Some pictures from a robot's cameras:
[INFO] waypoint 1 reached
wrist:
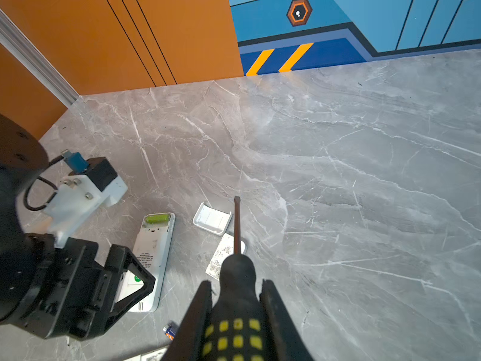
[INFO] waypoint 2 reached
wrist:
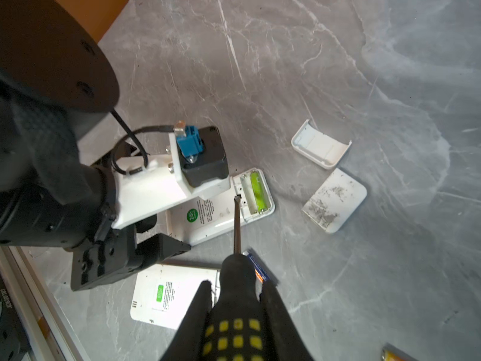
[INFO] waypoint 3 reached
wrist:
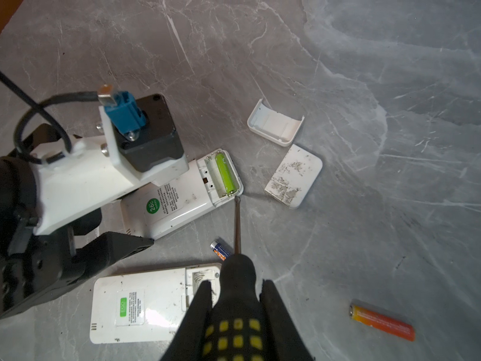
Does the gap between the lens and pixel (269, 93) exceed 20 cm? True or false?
true
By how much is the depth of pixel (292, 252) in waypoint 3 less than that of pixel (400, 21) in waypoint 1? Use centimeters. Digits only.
18.0
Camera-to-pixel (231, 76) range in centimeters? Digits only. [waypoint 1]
52.4
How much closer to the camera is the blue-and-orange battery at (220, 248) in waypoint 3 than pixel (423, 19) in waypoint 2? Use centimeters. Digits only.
4.1
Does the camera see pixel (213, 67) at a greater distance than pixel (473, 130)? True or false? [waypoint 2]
true
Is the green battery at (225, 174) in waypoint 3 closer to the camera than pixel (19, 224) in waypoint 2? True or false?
false
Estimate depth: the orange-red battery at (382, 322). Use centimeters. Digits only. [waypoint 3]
16.1
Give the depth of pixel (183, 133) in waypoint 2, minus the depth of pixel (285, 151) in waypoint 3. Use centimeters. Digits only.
-9.8
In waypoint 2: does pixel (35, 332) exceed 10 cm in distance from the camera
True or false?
true
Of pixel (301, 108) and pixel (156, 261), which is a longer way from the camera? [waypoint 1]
pixel (301, 108)
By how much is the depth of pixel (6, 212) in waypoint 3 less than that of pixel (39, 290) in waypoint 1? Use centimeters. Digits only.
5.1
